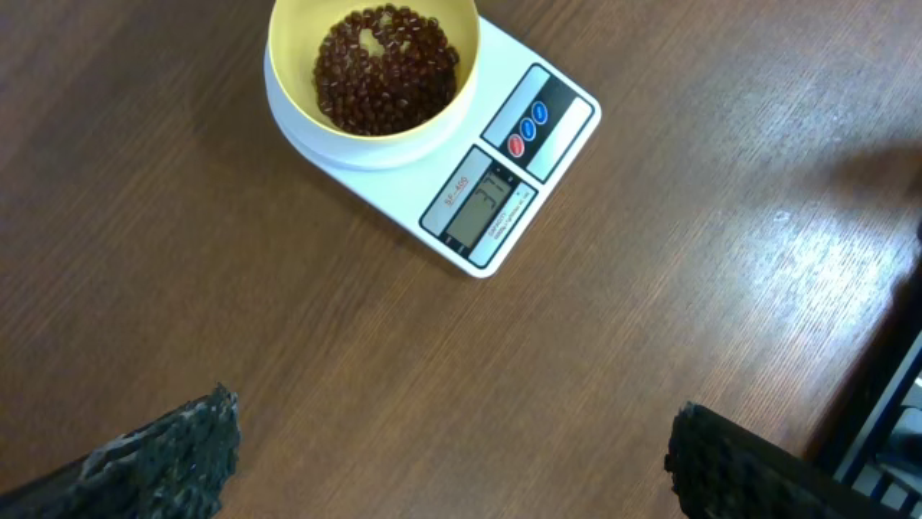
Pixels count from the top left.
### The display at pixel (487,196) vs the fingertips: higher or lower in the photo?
higher

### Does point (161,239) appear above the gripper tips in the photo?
yes

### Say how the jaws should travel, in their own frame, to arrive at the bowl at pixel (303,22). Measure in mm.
left by 97, up by 78, forward by 247

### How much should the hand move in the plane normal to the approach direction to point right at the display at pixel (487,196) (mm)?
right by 18, down by 29

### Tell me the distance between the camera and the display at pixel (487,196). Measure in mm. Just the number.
319

